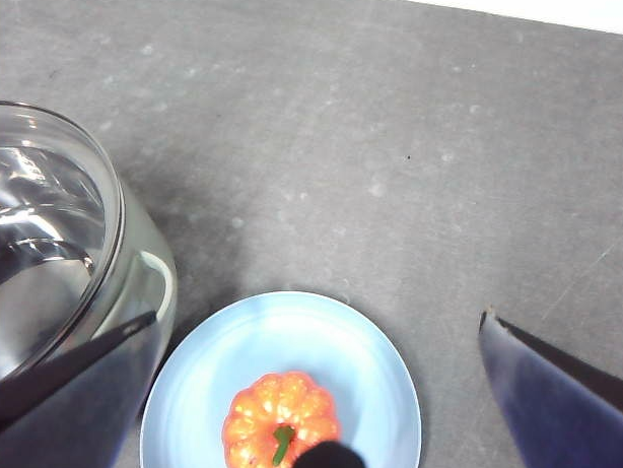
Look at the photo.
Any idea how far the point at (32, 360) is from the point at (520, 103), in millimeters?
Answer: 525 mm.
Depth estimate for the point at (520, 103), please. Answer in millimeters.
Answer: 525 mm.
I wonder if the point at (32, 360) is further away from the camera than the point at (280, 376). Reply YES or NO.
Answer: NO.
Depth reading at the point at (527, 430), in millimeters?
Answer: 105 mm.
